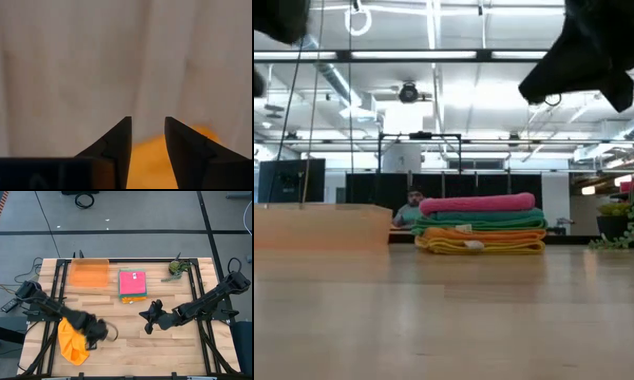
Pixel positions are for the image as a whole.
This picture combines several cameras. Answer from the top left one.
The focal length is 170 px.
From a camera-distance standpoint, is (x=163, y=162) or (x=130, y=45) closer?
(x=130, y=45)

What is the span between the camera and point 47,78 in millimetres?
177

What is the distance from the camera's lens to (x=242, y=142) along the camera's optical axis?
0.225 m

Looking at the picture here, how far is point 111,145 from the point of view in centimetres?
6.6

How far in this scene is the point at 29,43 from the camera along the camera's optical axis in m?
0.166

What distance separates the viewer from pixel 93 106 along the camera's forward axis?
0.624 ft

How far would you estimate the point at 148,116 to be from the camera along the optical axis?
0.657 feet

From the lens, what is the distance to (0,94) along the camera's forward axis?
0.583 feet

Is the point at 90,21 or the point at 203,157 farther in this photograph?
the point at 90,21

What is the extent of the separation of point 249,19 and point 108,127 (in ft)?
0.650

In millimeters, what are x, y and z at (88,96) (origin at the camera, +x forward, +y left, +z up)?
(187, 40, -3)

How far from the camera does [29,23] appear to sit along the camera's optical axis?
0.162 metres

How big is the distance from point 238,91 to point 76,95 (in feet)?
0.633

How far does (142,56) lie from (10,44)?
127 mm

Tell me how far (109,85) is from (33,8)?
99 mm

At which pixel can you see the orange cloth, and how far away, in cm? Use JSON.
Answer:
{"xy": [149, 165], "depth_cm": 21.8}

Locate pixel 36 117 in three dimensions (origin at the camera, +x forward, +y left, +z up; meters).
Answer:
(0.188, 0.096, -0.025)

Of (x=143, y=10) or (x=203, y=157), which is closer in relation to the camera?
(x=203, y=157)
